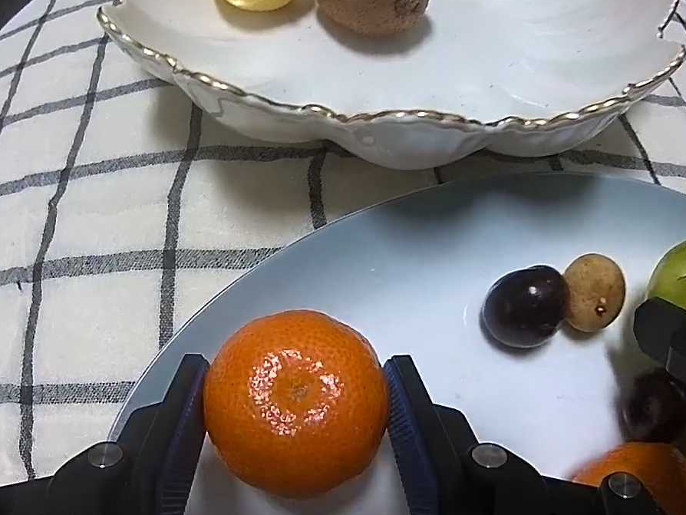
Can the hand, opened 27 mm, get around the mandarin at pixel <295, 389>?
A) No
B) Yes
A)
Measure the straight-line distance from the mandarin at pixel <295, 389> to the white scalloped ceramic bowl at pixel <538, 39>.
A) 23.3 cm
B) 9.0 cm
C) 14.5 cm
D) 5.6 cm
A)
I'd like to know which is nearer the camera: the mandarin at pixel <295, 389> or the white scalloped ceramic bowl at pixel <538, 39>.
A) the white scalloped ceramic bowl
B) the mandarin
B)
